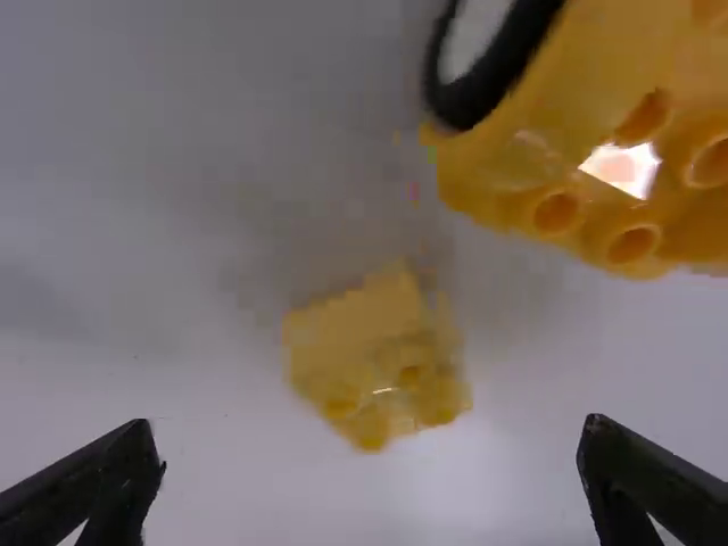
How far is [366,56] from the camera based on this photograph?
0.223 feet

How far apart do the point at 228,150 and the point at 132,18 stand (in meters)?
0.022

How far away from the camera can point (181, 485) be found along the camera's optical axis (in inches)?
6.27

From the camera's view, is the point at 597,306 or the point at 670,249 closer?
the point at 670,249

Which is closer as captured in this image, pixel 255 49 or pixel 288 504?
pixel 255 49

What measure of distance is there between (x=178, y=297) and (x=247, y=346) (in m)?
0.022

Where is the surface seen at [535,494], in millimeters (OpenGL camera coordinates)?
(76, -96, -197)

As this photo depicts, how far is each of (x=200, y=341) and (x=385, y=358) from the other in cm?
4.6

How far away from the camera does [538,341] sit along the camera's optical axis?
0.397ft

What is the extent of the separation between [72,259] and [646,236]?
103 mm

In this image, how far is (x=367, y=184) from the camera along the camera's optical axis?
3.28 inches

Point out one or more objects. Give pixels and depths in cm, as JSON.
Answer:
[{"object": "small yellow block", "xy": [370, 357], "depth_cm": 9.4}]

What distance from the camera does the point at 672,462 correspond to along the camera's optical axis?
69 mm

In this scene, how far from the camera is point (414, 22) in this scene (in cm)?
6.5

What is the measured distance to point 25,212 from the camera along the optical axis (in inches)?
3.16

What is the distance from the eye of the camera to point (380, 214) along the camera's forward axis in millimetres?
88

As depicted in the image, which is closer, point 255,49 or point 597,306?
point 255,49

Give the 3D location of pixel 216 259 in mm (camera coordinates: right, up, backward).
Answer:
(-31, 4, -92)
